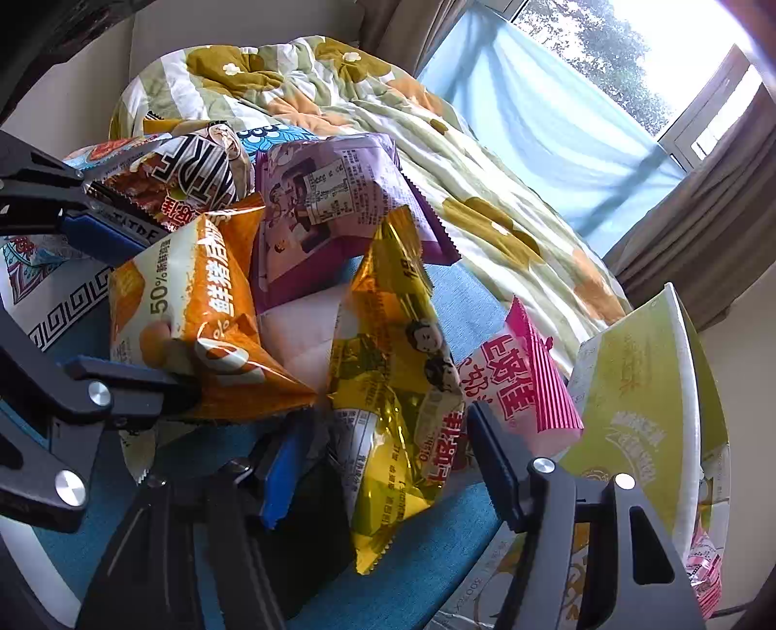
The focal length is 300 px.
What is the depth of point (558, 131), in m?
0.859
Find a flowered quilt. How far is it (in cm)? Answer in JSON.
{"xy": [324, 86], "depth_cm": 65.6}
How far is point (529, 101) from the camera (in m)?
0.846
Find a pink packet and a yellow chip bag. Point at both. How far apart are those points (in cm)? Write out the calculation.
Pink packet: pixel (327, 193), depth: about 13.9 cm
Yellow chip bag: pixel (394, 385), depth: about 8.9 cm
Difference across the image: about 9.3 cm
Depth difference = 13.9 - 8.9 = 5.0 cm
Distance = sqrt(difference across the image^2 + depth difference^2) = sqrt(9.3^2 + 5.0^2) = 10.6 cm
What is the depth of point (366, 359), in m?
0.091
